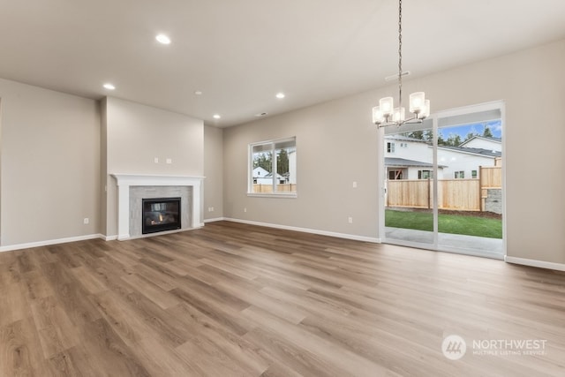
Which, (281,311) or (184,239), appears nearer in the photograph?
(281,311)

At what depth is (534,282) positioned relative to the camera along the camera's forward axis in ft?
8.96

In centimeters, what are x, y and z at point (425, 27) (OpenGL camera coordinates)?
(169, 191, -279)

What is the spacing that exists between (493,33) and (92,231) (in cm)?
768

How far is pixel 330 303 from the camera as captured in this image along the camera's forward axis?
2.26 m

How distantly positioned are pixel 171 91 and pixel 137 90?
2.14ft

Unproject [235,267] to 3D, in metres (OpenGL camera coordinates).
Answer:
(-0.66, -1.10, -3.28)

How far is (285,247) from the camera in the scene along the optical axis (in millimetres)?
4336

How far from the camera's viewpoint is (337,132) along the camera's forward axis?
515 cm

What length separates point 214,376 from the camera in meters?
1.39

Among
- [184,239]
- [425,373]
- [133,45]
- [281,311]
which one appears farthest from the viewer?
[184,239]

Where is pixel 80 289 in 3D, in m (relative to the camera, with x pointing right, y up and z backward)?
(-2.22, -1.11, -2.59)

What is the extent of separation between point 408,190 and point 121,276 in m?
5.18

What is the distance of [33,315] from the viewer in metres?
2.06

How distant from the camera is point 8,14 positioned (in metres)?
2.53

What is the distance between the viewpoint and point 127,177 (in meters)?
5.00

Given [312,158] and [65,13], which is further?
[312,158]

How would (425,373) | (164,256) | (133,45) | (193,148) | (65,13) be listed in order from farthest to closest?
(193,148) → (164,256) → (133,45) → (65,13) → (425,373)

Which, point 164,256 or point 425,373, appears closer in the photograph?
point 425,373

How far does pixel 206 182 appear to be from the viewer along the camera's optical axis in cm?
732

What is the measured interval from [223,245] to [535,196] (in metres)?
4.88

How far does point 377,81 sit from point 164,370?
4.82 metres

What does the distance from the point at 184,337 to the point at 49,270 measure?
9.12 feet
